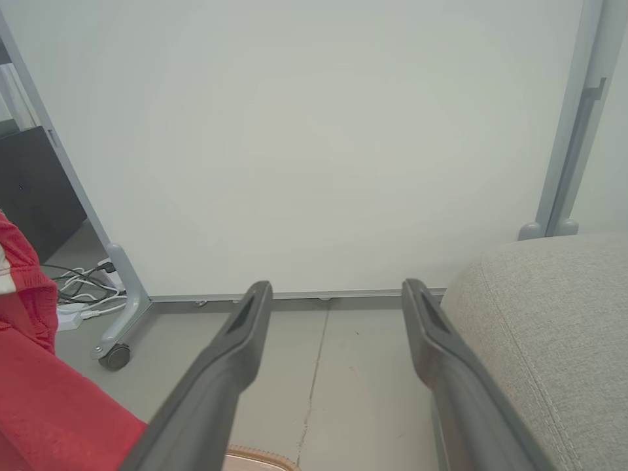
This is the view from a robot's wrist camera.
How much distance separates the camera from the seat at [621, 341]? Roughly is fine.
9 inches
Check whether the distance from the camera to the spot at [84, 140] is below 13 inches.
no
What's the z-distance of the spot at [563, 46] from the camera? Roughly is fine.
19 inches
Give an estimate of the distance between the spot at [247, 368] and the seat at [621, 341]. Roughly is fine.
12 inches
